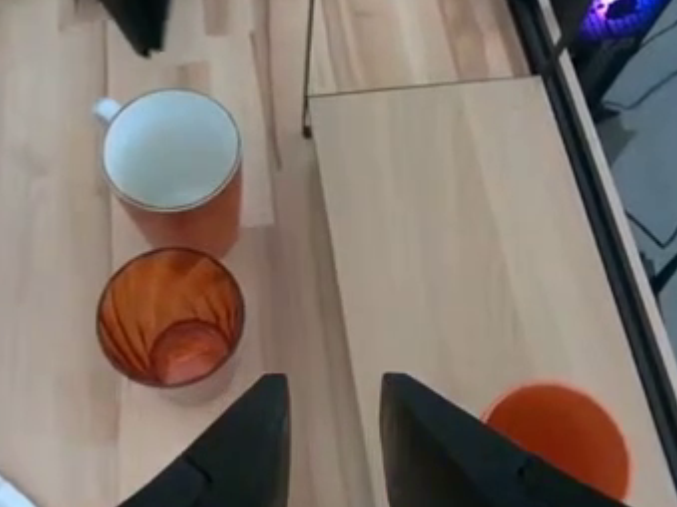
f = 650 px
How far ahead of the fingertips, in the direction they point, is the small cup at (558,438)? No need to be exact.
Around 225 mm.

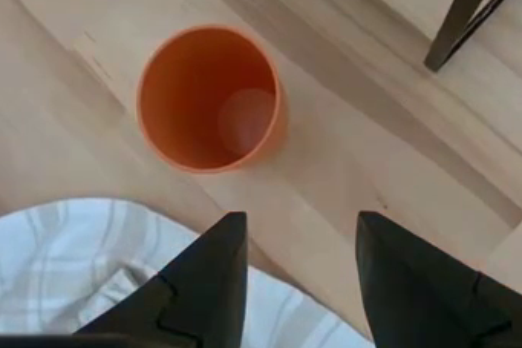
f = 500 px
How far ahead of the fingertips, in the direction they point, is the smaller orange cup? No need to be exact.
Around 235 mm.

